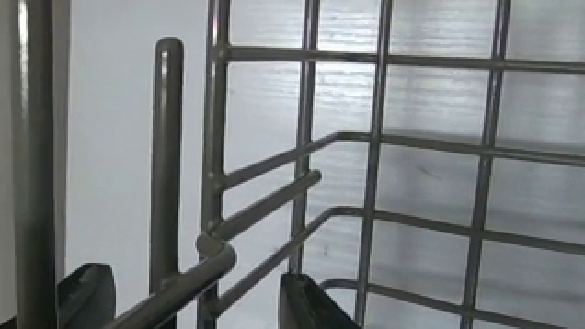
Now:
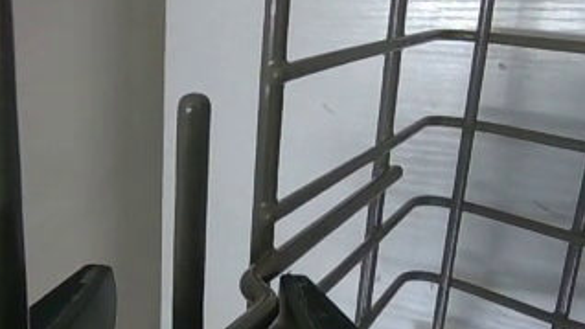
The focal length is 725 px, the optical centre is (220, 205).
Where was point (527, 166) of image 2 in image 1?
[427, 176]
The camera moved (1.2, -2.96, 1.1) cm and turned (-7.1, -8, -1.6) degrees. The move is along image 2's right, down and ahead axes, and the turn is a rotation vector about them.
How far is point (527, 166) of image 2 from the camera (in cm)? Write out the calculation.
Same point in image 1: (427, 176)
Lens distortion: small
With the camera's turn undone = (427, 176) rotated by (7.1, 8, 1.6) degrees = (547, 89)
Shift in y = 89 - 166 = -77 px
Pixels from centre = 89 - 205 = -116 px
Depth = (focal length × move down - pixels from centre × move ahead) / shift = (725 × (-2.96) - (-116) × 1.1) / (-77) = (-2146 - (-127.6)) / (-77) = -2018.4 / (-77) = 26.2 cm
